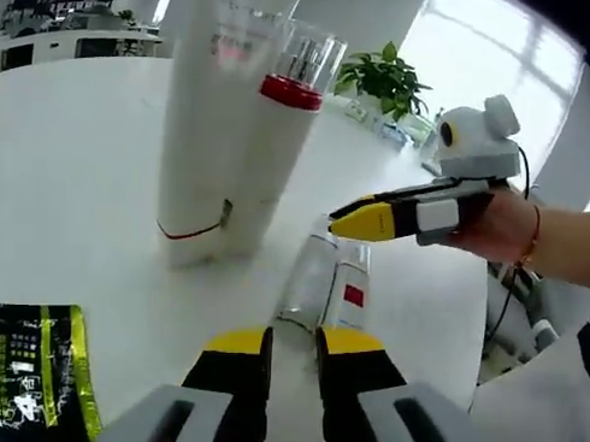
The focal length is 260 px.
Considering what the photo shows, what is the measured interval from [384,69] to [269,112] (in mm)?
959

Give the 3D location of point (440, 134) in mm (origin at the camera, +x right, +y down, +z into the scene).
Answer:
(136, -79, 200)

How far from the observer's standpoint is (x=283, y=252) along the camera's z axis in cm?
21.9

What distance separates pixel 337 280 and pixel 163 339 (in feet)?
0.400

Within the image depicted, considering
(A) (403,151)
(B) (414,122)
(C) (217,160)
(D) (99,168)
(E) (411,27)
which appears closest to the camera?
(C) (217,160)

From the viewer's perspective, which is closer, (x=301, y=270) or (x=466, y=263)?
(x=301, y=270)

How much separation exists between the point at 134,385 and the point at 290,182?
27.8 cm

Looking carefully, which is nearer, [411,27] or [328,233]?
[328,233]

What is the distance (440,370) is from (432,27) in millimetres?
2612

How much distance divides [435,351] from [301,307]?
151mm

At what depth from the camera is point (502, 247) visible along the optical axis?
0.176 m

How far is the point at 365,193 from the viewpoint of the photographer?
39.1 centimetres

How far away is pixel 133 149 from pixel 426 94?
237.5 centimetres

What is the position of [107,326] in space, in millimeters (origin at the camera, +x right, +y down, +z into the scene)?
(-107, 63, 108)

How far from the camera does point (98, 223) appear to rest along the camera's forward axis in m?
0.154

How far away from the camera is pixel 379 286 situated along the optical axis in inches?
9.12

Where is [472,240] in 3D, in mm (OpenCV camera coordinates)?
(165, 20, 194)

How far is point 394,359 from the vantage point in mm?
169

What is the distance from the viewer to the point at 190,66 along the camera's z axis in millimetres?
83

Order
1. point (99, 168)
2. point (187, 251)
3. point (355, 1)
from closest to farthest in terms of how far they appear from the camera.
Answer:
point (187, 251)
point (99, 168)
point (355, 1)

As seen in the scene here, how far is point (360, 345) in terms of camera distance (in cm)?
8.7

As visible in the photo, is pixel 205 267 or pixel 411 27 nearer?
pixel 205 267

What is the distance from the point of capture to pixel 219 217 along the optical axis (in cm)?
15.9
